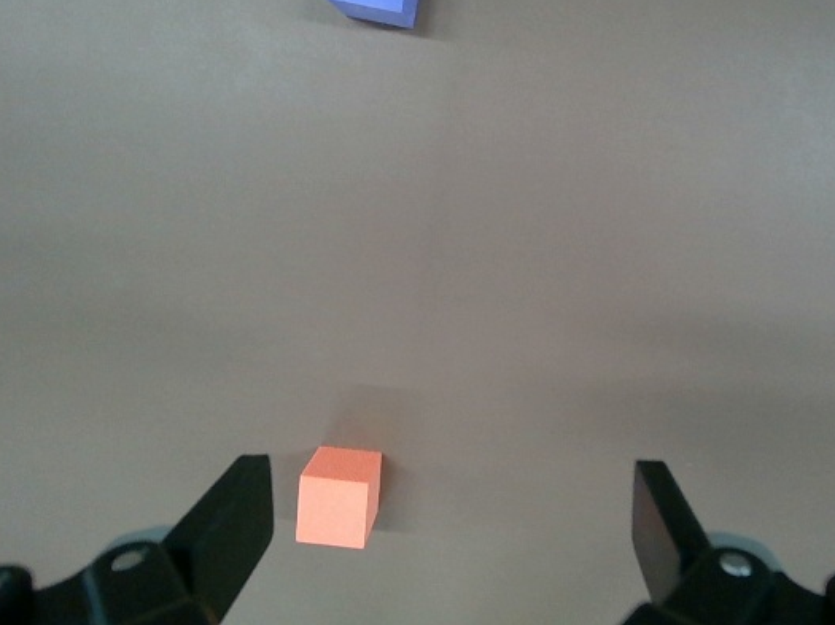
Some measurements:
<question>how wide the orange block located at <341, 498> is, in millimetres?</question>
<answer>73</answer>
